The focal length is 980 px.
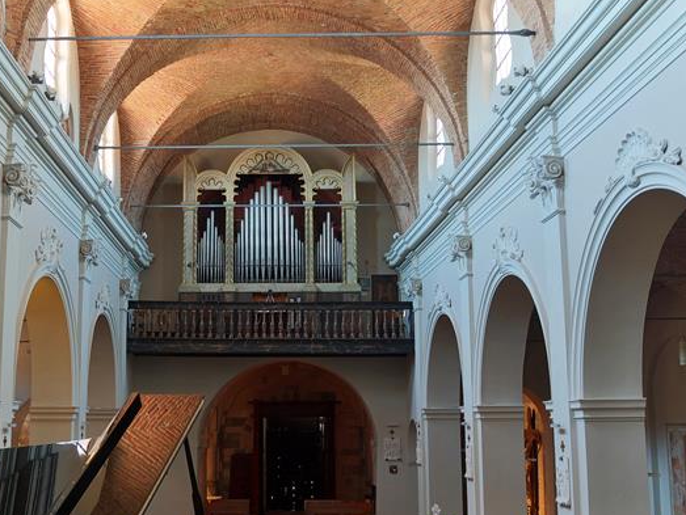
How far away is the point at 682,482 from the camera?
624 inches

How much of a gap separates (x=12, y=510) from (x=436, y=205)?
1189 cm

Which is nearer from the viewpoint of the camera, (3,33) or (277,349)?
(3,33)

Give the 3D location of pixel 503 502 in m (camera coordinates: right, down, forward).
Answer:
(2.14, 3.30, 13.51)

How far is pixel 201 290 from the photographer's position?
22.1 meters

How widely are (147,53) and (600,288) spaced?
8730 mm

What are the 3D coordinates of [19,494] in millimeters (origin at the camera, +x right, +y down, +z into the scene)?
(-1664, 1221, 4952)

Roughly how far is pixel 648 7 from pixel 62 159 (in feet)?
25.0

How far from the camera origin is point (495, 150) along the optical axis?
488 inches

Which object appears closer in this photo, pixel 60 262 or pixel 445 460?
pixel 60 262

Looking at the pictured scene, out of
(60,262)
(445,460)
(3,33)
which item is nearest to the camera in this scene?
(3,33)

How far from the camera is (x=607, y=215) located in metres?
8.97

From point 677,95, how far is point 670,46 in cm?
39

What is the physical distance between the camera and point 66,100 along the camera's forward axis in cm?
1364

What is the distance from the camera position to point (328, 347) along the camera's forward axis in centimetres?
1981

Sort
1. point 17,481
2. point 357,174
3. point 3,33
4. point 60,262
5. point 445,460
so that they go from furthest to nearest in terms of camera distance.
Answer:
point 357,174
point 445,460
point 60,262
point 3,33
point 17,481

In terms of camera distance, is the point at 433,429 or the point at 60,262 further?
the point at 433,429

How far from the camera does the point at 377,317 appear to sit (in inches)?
795

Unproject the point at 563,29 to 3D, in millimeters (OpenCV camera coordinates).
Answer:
(2260, -2357, 10351)

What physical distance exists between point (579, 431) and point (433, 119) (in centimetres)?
929

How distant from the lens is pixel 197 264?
873 inches

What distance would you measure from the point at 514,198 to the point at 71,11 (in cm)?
679

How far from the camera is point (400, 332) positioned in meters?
20.1
